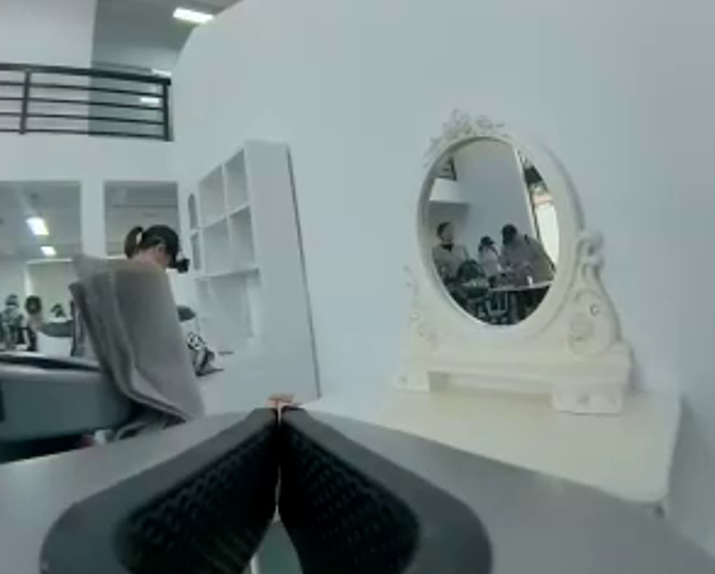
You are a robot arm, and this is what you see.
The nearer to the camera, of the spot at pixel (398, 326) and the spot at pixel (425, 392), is the spot at pixel (425, 392).
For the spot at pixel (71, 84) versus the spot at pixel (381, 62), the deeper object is the spot at pixel (71, 84).
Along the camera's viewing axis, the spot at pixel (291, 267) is 1.78 m out.
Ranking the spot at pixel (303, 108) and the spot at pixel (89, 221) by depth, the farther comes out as the spot at pixel (89, 221).
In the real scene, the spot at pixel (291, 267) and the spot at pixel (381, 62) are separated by 1.02 m, point to point.
